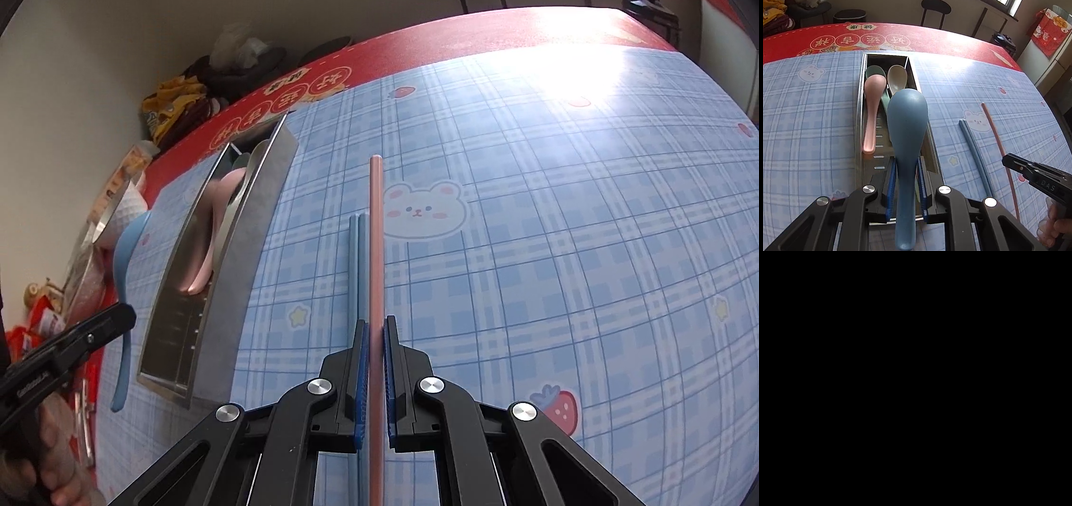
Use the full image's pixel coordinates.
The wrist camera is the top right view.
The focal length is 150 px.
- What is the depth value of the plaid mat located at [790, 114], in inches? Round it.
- 7 inches.
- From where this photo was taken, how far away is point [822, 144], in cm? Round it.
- 19 centimetres.
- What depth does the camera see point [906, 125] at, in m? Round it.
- 0.12 metres.
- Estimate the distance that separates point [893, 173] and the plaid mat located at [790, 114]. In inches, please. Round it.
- 9 inches.
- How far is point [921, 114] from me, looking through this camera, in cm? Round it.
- 12 centimetres.
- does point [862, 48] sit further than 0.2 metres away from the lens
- Yep.
